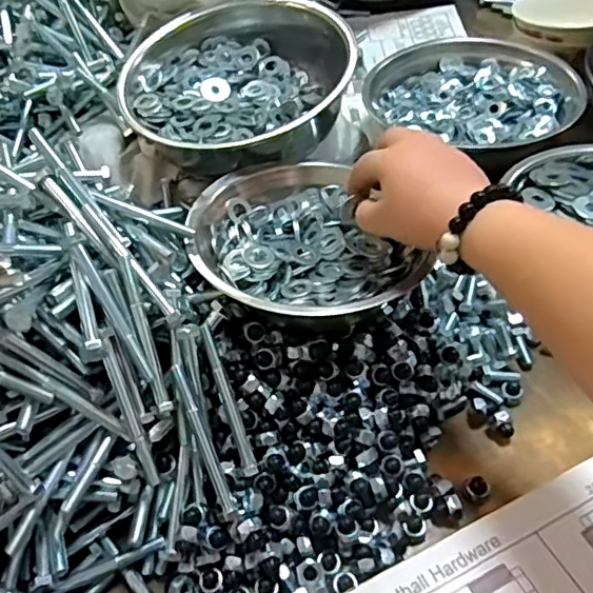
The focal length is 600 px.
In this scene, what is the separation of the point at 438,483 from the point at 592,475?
0.098 m

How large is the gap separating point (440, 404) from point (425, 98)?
402mm

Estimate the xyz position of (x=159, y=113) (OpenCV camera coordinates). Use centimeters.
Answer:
(-12.8, -17.0, 55.8)

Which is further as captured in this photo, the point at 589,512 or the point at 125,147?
the point at 125,147

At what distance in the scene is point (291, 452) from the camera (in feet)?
1.326

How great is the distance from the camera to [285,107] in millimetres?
586

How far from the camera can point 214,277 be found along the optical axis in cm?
41.0

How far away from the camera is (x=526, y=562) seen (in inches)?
14.52

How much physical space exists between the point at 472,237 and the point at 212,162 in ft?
0.903

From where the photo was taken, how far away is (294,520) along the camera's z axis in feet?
1.274

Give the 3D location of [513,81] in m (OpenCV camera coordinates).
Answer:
(0.244, -0.241, 0.695)

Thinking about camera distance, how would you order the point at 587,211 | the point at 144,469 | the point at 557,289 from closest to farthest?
the point at 557,289, the point at 144,469, the point at 587,211

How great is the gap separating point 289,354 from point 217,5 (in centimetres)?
39.0

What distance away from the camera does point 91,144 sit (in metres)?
0.597

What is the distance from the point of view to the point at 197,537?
1.236ft

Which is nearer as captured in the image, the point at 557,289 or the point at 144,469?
the point at 557,289

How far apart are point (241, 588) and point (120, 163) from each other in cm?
39.9

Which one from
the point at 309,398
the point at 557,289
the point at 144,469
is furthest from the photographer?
the point at 309,398

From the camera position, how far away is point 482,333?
1.573 ft

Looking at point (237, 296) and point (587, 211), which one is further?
point (587, 211)

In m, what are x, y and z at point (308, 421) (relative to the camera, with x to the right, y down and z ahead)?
(0.008, 0.087, 0.414)

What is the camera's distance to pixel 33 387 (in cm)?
35.9

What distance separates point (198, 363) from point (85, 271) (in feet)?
0.317
